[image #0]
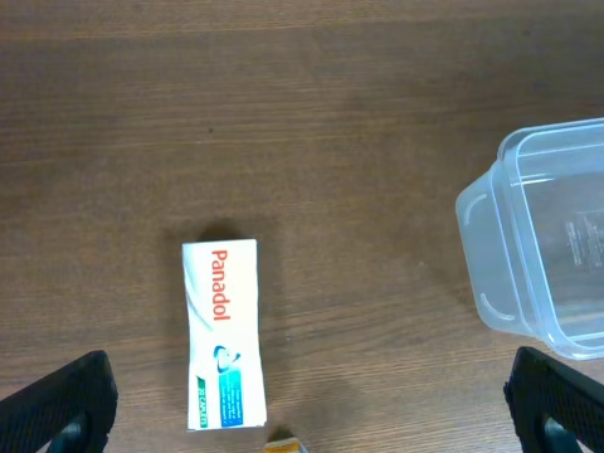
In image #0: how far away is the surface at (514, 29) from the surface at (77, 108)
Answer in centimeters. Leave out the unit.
38.7
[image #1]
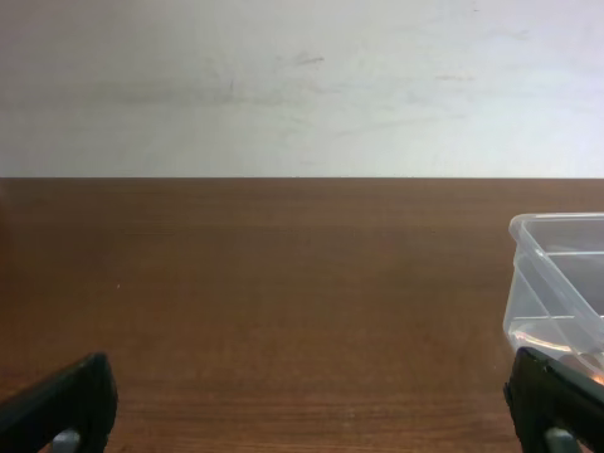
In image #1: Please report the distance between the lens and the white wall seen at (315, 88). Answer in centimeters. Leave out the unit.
56.5
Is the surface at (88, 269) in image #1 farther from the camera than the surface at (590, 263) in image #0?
yes
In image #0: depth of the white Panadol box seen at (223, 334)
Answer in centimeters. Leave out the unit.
26.8
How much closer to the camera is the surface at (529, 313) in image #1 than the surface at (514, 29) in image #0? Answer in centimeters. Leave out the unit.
6.9
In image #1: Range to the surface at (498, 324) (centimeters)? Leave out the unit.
34.1
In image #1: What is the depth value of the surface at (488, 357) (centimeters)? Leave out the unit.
31.1
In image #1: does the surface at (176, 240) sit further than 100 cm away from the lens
no
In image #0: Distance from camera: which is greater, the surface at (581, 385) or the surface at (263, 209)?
surface at (263, 209)
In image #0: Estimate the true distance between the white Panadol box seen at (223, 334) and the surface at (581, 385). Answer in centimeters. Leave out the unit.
22.5
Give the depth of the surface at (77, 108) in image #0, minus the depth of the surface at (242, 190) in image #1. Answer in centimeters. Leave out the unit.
-26.8
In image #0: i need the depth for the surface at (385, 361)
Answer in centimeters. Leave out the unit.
30.0
